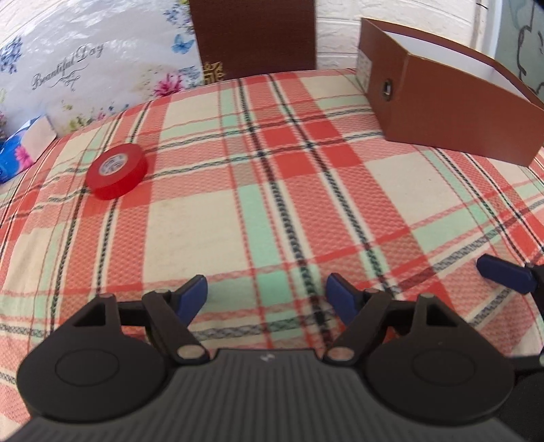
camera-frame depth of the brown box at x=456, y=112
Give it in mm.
198 mm
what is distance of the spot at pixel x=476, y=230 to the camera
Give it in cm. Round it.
17 cm
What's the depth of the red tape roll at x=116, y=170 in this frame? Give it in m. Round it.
0.23 m
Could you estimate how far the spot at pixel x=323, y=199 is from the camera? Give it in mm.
204 mm
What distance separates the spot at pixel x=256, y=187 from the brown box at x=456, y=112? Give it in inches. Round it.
9 in
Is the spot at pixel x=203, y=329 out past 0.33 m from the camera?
no
